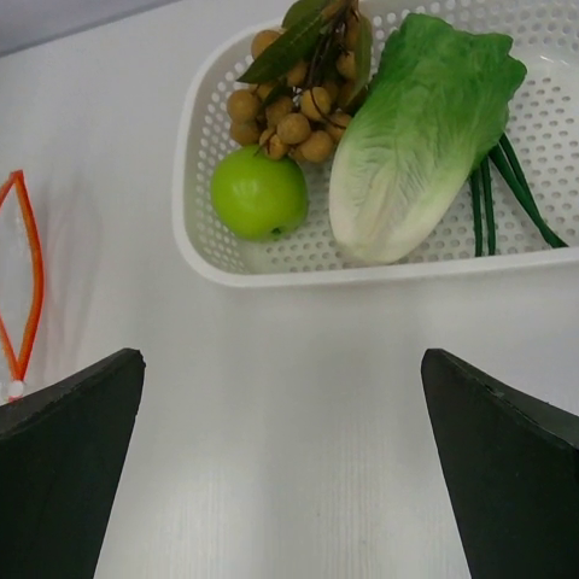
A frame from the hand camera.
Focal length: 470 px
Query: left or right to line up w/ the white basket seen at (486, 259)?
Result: Right
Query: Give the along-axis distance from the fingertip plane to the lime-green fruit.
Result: ~0.218 m
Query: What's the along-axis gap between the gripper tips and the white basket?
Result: ~0.118 m
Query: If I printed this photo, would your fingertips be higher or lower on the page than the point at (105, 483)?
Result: Higher
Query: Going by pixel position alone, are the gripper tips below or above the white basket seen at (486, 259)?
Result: Below
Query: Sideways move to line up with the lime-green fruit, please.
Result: Left by 0.022 m
